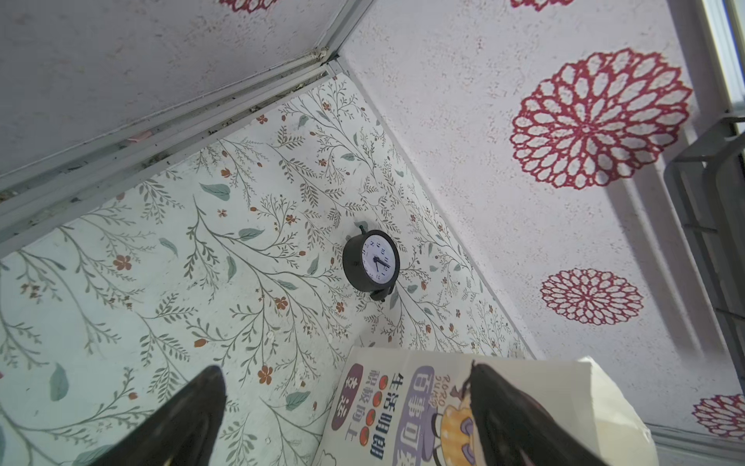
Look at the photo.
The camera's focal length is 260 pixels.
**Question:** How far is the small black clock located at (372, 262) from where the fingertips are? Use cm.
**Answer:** ~30.4 centimeters

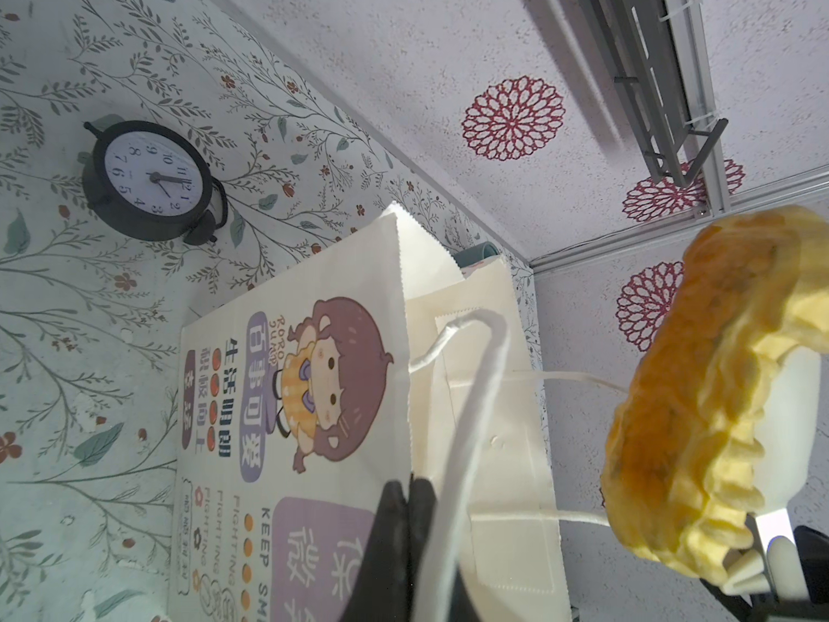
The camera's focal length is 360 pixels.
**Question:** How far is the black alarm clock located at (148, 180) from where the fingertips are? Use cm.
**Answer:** ~33.9 centimeters

